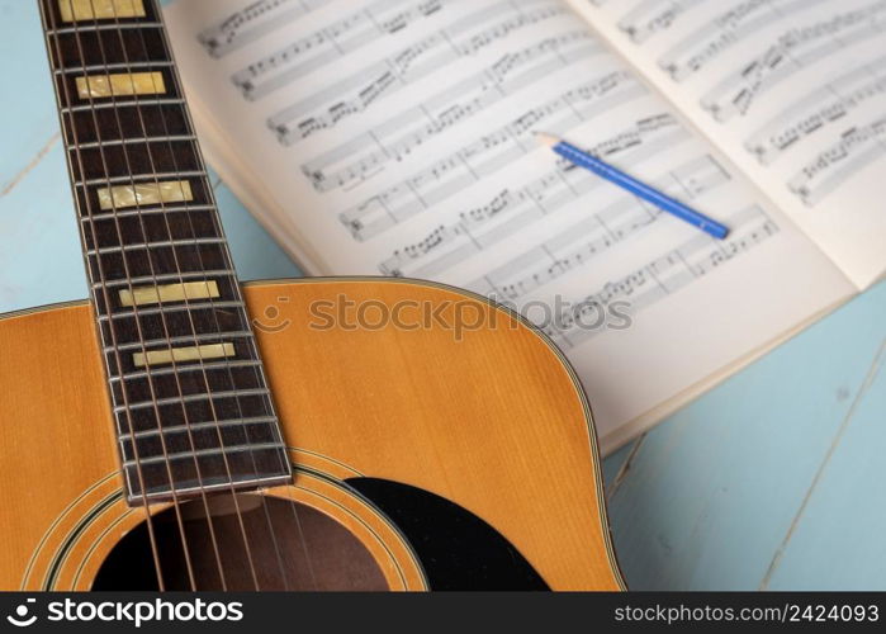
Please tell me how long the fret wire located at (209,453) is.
Around 5.5cm

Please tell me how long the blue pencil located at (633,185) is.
Around 9.1cm

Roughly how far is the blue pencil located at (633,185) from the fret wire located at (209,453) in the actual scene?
Around 23.1cm

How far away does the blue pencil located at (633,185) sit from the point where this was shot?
Around 65.6cm

